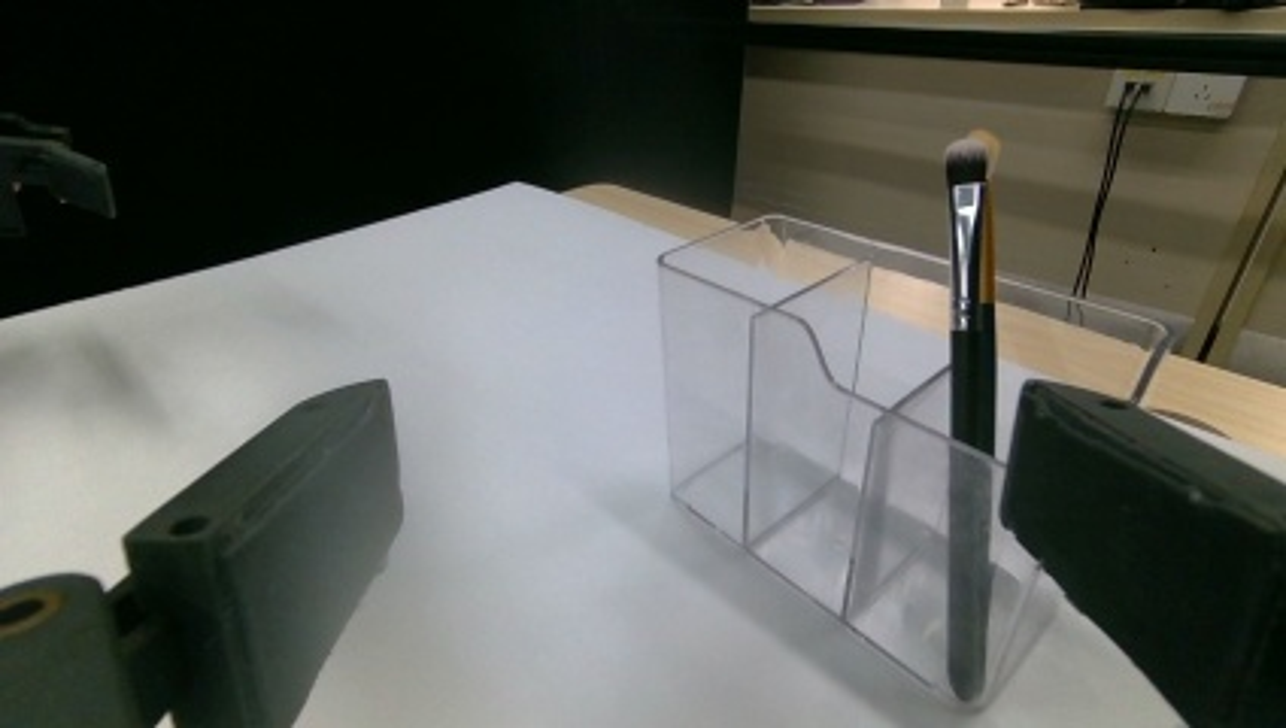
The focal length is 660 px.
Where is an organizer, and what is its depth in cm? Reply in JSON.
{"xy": [814, 453], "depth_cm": 18.5}
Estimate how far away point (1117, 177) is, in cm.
117.9
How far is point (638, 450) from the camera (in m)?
0.286
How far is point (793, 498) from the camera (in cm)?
20.0
